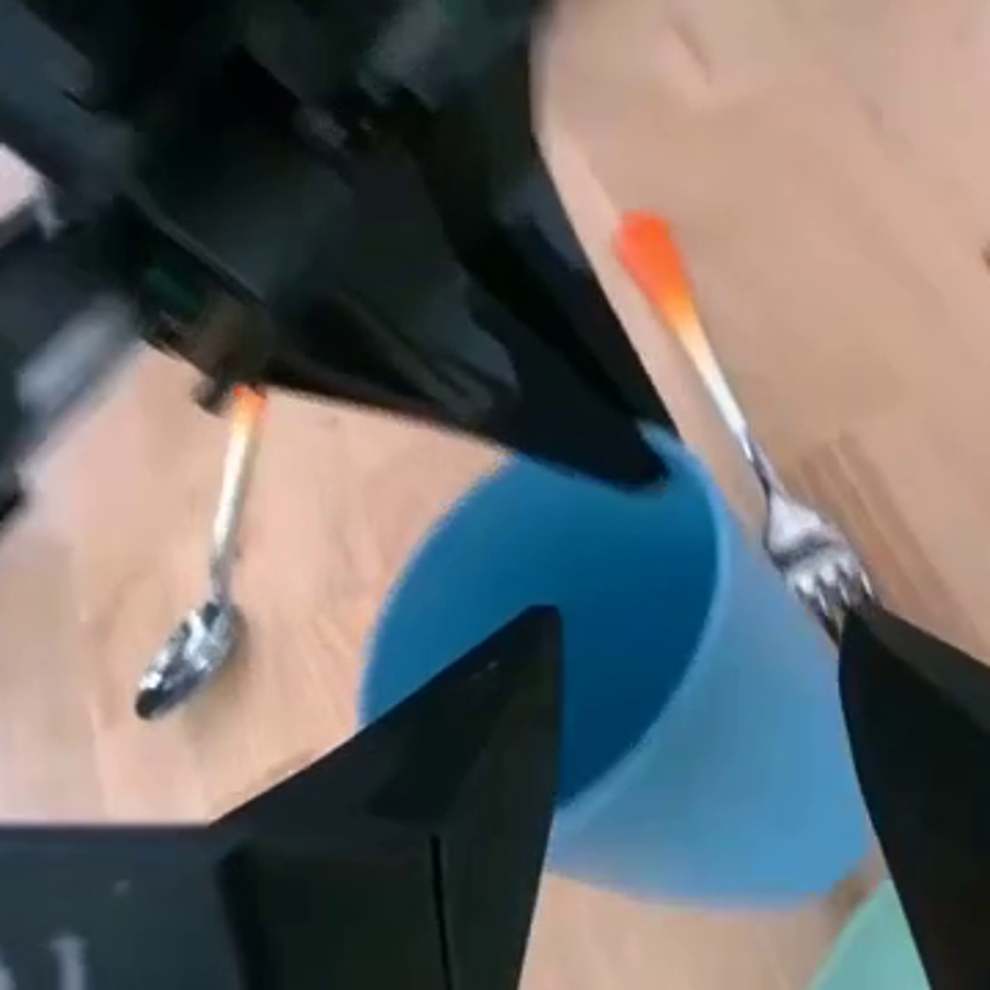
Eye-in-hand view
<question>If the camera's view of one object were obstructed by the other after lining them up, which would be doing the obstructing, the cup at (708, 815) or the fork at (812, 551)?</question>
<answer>the cup</answer>
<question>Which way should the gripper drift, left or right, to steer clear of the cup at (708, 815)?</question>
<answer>left</answer>
